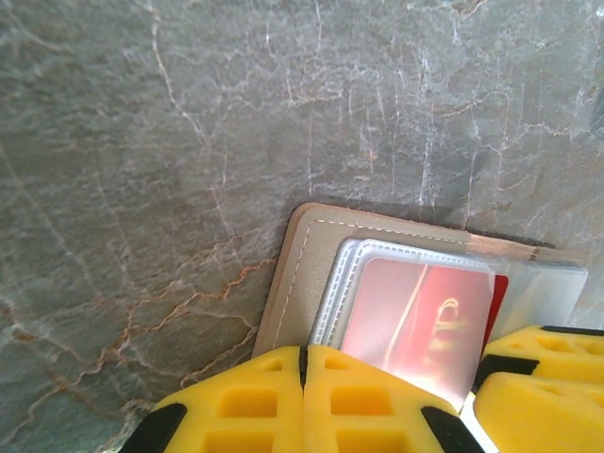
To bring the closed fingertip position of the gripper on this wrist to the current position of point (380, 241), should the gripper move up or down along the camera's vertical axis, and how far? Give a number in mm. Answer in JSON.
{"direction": "up", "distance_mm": 31}

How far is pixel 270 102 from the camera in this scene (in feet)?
0.231

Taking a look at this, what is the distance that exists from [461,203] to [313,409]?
80 millimetres

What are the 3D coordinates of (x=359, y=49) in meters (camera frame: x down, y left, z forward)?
(-0.037, -0.013, 0.077)

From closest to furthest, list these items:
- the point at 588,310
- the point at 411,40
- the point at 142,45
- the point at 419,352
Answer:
the point at 142,45 < the point at 411,40 < the point at 419,352 < the point at 588,310

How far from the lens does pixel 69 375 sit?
6.8cm

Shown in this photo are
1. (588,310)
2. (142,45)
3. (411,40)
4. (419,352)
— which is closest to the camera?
(142,45)

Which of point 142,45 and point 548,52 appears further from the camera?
point 548,52

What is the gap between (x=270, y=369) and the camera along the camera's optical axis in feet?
0.263

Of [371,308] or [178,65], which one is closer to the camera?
[178,65]

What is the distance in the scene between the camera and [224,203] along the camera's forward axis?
0.238ft

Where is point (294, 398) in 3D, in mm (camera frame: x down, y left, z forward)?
(31, 0, 66)

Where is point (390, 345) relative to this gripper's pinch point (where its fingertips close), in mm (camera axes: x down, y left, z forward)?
(-2, -24, 7)

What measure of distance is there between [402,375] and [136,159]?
3.54 inches

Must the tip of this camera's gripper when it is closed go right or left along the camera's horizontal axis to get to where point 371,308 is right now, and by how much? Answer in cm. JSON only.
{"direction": "right", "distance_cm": 1.8}

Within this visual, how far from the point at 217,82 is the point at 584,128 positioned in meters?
0.145

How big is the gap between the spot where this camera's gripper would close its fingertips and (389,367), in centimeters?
2.6

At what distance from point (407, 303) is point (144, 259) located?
0.220 ft

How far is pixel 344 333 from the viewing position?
9.2cm

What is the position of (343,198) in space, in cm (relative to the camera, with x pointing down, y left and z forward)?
(-0.7, -1.1, 8.8)

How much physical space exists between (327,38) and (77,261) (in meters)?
0.061

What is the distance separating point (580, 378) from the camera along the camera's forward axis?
113 mm

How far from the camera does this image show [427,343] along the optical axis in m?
0.108

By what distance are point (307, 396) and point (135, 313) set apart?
1.41 inches

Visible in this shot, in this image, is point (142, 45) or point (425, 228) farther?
point (425, 228)

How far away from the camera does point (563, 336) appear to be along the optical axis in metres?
0.129

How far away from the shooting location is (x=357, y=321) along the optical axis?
0.093 meters
